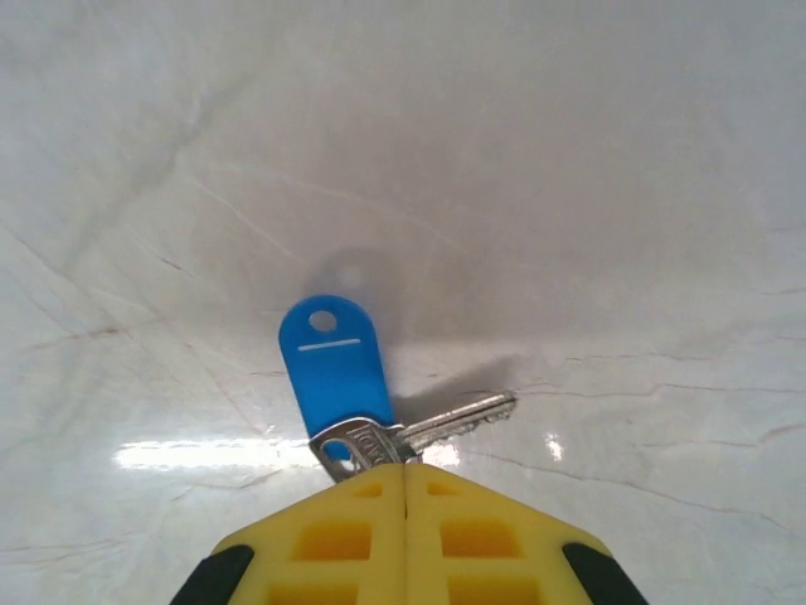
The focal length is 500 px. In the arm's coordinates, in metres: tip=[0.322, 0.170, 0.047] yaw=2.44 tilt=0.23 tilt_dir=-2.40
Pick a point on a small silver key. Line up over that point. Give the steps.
Small silver key: at (416, 432)
Where the gripper would land: (400, 416)
Gap right in the picture ~ 0.005 m
Gap up in the picture ~ -0.005 m
Picture right, in the arm's axes = (cos(yaw), sin(yaw)) = (cos(2.44), sin(2.44)) = (-0.764, 0.645)
Picture up, in the arm's axes = (-sin(yaw), cos(yaw)) = (-0.645, -0.764)
Move = gap right * picture right + gap up * picture up = 0.005 * (-0.764, 0.645) + (-0.005) * (-0.645, -0.764) = (-0.001, 0.007) m
Goal = tip + move = (0.322, 0.170) + (-0.001, 0.007) = (0.321, 0.177) m
Distance to move = sqrt((-0.001)**2 + 0.007**2) = 0.007 m
Lined up before the move (within 0.02 m)? 0.007 < 0.02, so yes
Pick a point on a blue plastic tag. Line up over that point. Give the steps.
Blue plastic tag: at (330, 366)
Where the gripper would land: (400, 416)
Gap right in the picture ~ -0.016 m
Gap up in the picture ~ 0.015 m
Picture right, in the arm's axes = (cos(yaw), sin(yaw)) = (cos(2.44), sin(2.44)) = (-0.764, 0.645)
Picture up, in the arm's axes = (-sin(yaw), cos(yaw)) = (-0.645, -0.764)
Move = gap right * picture right + gap up * picture up = -0.016 * (-0.764, 0.645) + 0.015 * (-0.645, -0.764) = (0.003, -0.022) m
Goal = tip + move = (0.322, 0.170) + (0.003, -0.022) = (0.325, 0.148) m
Distance to move = sqrt(0.003**2 + (-0.022)**2) = 0.022 m
Lined up before the move (within 0.02 m)? 0.022 >= 0.02, so no
